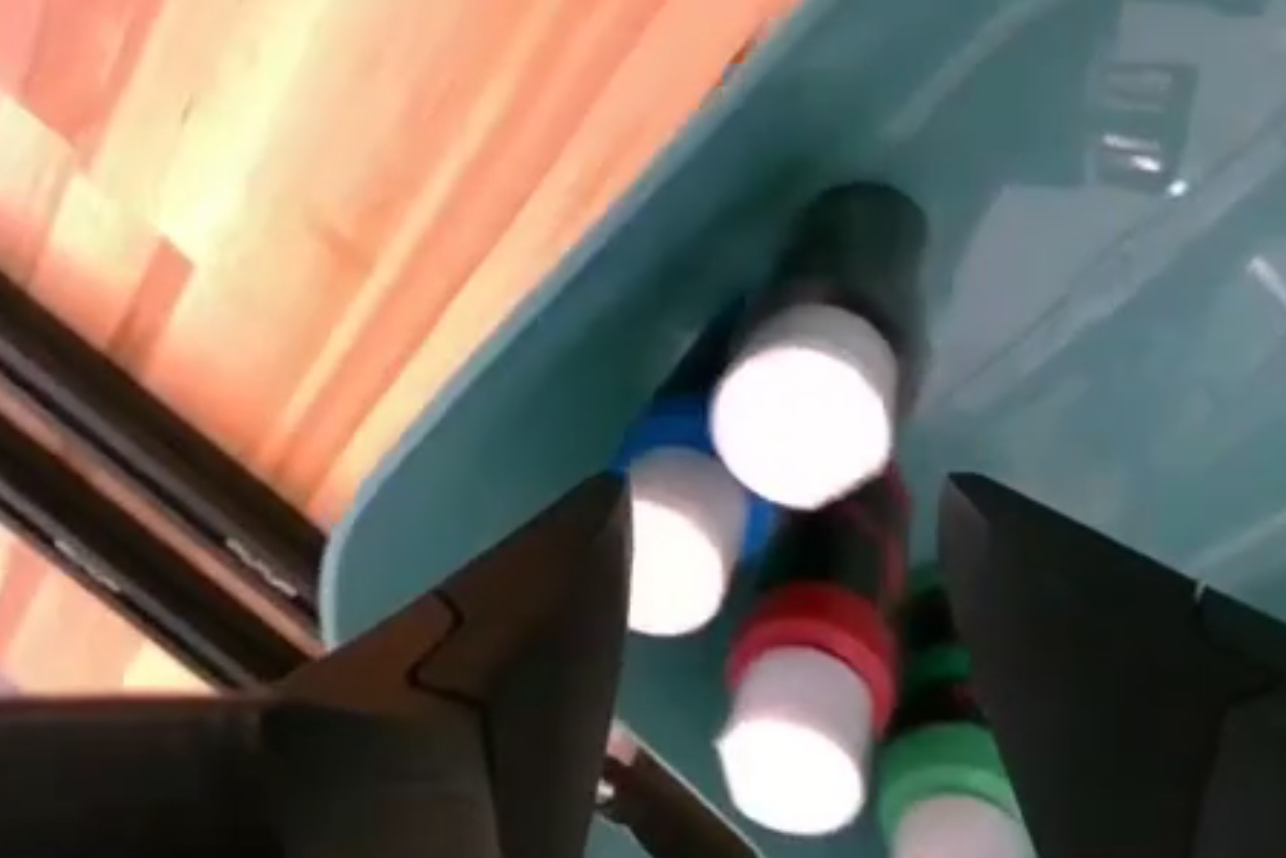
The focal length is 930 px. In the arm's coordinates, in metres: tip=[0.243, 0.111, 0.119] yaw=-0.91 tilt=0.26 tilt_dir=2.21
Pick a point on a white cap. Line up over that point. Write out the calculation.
White cap: pixel (804, 398)
Going straight down, the gripper lands at: (824, 433)
Gap right in the picture ~ -0.003 m
Gap up in the picture ~ 0.005 m
Picture right, in the arm's axes = (cos(yaw), sin(yaw)) = (cos(-0.91), sin(-0.91)) = (0.614, -0.790)
Picture up, in the arm's axes = (-sin(yaw), cos(yaw)) = (0.790, 0.614)
Move = gap right * picture right + gap up * picture up = -0.003 * (0.614, -0.790) + 0.005 * (0.790, 0.614) = (0.002, 0.005) m
New position = tip + move = (0.243, 0.111) + (0.002, 0.005) = (0.245, 0.116) m
Length of the move = sqrt(0.002**2 + 0.005**2) = 0.005 m
Lined up before the move (within 0.02 m)? 0.005 < 0.02, so yes
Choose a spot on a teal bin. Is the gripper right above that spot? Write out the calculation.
Teal bin: pixel (1212, 61)
Going straight down, the gripper lands at: (824, 433)
Gap right in the picture ~ 0.065 m
Gap up in the picture ~ 0.047 m
Picture right, in the arm's axes = (cos(yaw), sin(yaw)) = (cos(-0.91), sin(-0.91)) = (0.614, -0.790)
Picture up, in the arm's axes = (-sin(yaw), cos(yaw)) = (0.790, 0.614)
Move = gap right * picture right + gap up * picture up = 0.065 * (0.614, -0.790) + 0.047 * (0.790, 0.614) = (0.077, -0.022) m
New position = tip + move = (0.243, 0.111) + (0.077, -0.022) = (0.320, 0.089) m
Length of the move = sqrt(0.077**2 + (-0.022)**2) = 0.080 m
Lined up (within 0.02 m)? 0.080 >= 0.02, so no
